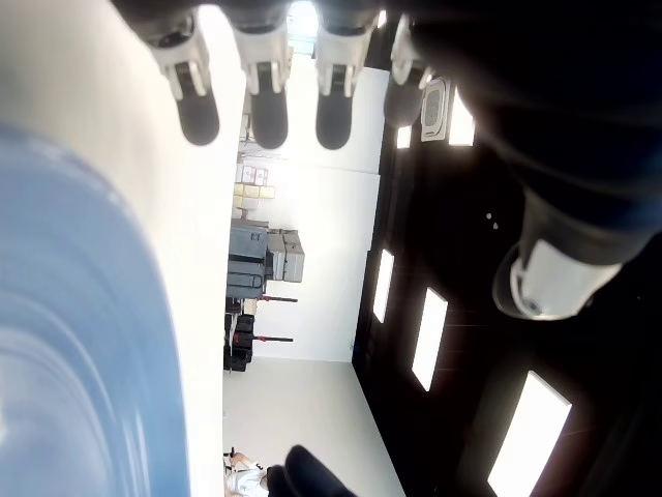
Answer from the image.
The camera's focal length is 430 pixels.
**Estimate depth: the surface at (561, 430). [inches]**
70.3 inches

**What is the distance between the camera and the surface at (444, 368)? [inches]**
108.6 inches

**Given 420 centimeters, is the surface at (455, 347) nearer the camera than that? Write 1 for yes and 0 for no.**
1

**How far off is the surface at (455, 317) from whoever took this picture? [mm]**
2708 millimeters

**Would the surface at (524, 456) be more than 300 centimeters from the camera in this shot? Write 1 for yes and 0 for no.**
0

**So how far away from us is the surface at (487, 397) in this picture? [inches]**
93.2 inches

